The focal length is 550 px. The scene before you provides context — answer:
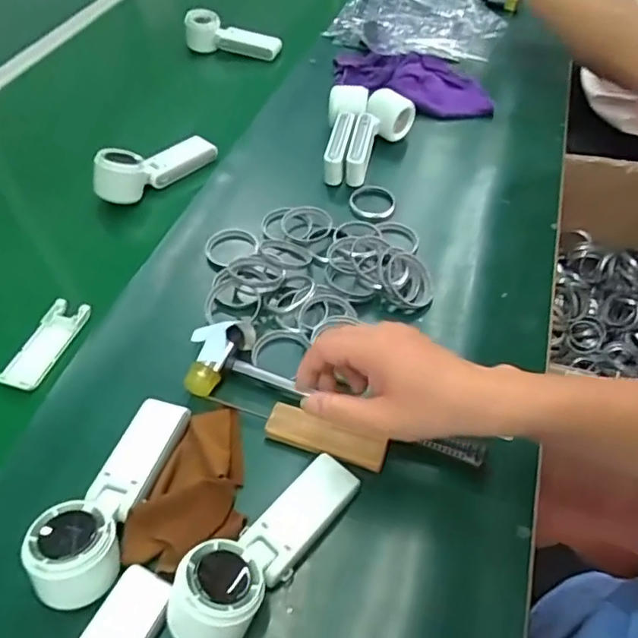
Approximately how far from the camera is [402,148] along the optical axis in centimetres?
75.7

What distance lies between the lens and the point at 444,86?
2.746 ft

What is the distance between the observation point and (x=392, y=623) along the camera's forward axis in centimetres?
38.6

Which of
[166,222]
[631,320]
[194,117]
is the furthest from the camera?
[194,117]

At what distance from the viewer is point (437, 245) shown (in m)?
0.637

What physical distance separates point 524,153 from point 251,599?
65.2 centimetres

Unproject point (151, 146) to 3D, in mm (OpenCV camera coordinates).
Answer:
(-340, -349, 1108)

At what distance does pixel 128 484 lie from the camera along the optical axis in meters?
0.427

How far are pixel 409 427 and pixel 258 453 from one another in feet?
0.546

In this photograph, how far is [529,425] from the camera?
1.228 feet

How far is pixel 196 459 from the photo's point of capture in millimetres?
454

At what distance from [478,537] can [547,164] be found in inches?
20.15

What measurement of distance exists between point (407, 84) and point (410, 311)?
1.365 ft

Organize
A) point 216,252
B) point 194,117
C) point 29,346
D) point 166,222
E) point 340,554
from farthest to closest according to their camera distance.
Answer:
point 194,117 > point 166,222 > point 216,252 > point 29,346 > point 340,554

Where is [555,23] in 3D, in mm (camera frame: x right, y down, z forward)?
(355, -442, 817)

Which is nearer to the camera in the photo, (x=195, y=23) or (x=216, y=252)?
(x=216, y=252)

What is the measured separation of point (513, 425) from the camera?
1.219 ft

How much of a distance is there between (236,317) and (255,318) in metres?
0.021

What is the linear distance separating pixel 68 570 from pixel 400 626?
0.230 meters

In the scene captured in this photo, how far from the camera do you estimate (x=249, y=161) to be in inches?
29.11

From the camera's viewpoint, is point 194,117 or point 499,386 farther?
point 194,117

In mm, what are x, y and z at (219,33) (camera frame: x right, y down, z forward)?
(-171, -490, 935)

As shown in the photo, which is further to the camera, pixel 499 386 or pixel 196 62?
pixel 196 62
